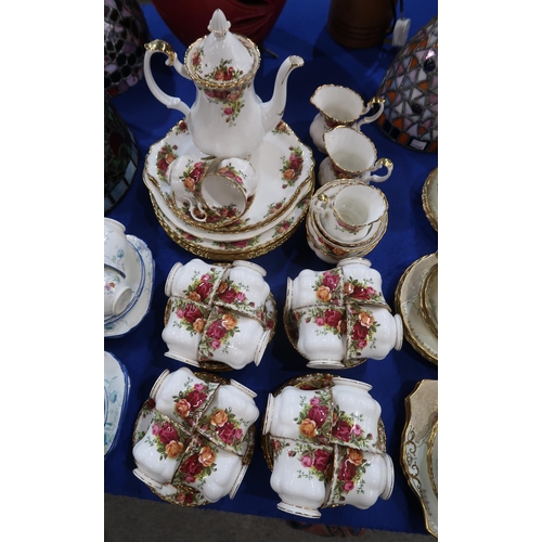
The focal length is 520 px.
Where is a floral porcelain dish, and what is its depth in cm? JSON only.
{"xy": [266, 162], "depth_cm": 73.6}
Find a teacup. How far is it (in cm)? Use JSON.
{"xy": [300, 475], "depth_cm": 57.8}
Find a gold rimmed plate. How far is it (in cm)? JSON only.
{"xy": [414, 308], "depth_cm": 70.6}
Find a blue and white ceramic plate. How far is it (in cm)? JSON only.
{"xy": [114, 399], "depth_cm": 65.6}
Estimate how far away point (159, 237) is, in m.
0.77
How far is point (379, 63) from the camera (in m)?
0.91
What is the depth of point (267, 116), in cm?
65.4
